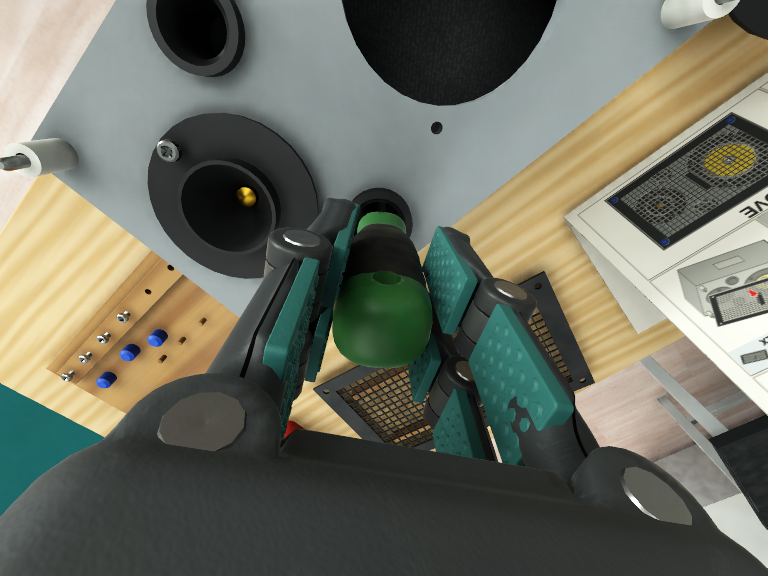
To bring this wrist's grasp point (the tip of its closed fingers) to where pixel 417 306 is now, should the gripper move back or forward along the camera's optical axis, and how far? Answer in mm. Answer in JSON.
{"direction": "back", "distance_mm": 28}

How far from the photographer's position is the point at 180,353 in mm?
410

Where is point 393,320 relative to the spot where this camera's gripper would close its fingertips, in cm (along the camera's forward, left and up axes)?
(-3.0, -0.3, -0.8)

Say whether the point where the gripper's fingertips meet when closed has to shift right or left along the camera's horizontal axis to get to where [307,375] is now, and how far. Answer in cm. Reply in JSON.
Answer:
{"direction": "left", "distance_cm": 2.5}

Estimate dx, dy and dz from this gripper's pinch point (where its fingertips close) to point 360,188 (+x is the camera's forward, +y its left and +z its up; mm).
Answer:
(71, 13, 59)

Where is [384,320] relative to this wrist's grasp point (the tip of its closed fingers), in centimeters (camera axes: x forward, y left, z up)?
(-3.0, -0.1, -0.8)

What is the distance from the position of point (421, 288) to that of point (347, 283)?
0.023 metres

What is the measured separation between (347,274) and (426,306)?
29 millimetres

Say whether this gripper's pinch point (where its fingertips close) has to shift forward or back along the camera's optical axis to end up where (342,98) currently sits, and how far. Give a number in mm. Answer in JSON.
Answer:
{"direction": "forward", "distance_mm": 48}

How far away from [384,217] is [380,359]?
0.090m

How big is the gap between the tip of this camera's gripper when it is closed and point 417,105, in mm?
111

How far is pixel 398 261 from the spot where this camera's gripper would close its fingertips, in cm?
1.6

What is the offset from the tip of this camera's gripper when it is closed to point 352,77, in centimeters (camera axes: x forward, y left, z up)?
(4.4, 1.6, 10.8)

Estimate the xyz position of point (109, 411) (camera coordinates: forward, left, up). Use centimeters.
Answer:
(46.6, 37.3, -16.8)

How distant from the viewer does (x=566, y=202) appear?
1.104 feet

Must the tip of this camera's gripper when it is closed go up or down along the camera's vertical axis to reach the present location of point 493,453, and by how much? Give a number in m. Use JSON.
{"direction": "down", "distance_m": 0.041}

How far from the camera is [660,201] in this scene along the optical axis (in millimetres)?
295

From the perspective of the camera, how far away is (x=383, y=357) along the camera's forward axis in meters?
0.105

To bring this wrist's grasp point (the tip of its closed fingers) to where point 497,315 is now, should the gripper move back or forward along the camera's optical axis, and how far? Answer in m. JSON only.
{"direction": "back", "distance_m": 0.044}

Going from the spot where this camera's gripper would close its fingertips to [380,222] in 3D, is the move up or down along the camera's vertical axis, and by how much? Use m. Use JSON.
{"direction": "up", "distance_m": 0.033}
